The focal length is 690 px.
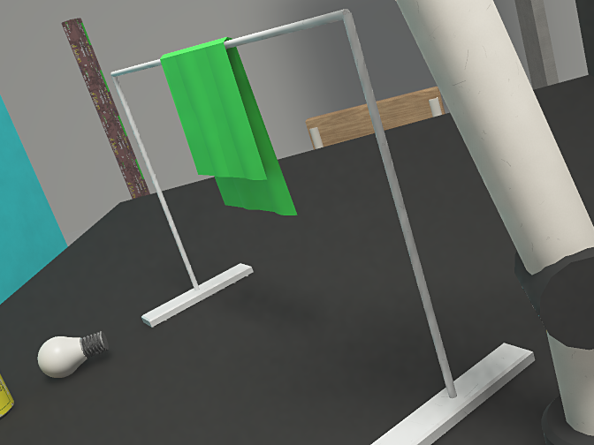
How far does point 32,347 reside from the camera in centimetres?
95.7

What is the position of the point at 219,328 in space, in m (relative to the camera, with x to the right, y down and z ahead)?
(-0.092, 0.126, 0.825)

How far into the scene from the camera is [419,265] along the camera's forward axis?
50.2 cm

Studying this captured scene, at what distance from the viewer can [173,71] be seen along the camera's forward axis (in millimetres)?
687

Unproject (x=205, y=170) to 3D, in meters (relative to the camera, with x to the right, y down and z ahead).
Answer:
(-0.095, -0.054, 0.719)

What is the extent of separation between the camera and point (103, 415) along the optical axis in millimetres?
710

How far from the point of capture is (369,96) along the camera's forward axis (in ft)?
1.520

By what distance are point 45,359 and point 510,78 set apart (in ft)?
2.127

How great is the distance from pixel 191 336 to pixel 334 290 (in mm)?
180

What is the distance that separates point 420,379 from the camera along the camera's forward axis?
23.44 inches

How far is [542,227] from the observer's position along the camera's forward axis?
14.78 inches

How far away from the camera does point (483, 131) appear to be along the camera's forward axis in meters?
0.364

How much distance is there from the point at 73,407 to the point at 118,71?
38.6cm

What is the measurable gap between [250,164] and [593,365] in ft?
1.122

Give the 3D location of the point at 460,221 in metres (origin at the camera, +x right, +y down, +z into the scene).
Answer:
(0.216, -0.002, 0.905)

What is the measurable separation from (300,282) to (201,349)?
0.162m

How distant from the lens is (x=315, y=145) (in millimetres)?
2154
